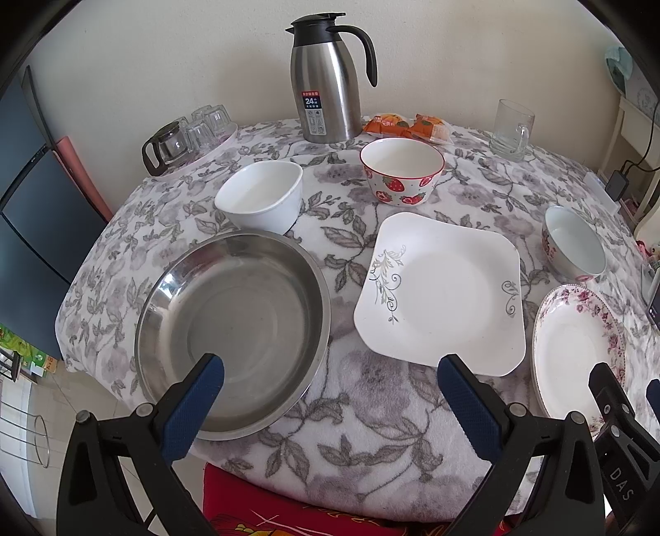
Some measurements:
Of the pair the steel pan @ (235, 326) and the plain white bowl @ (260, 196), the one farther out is the plain white bowl.
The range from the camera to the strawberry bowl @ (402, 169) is 0.356 meters.
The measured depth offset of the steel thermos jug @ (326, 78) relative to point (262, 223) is 0.055 meters.
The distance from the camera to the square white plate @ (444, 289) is 0.247 meters.
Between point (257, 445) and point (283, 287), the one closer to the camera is point (257, 445).
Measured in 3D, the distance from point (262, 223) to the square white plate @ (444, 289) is 0.217 meters.
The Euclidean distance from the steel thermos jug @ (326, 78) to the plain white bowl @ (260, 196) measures 0.252 meters.
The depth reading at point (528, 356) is 0.195 meters.
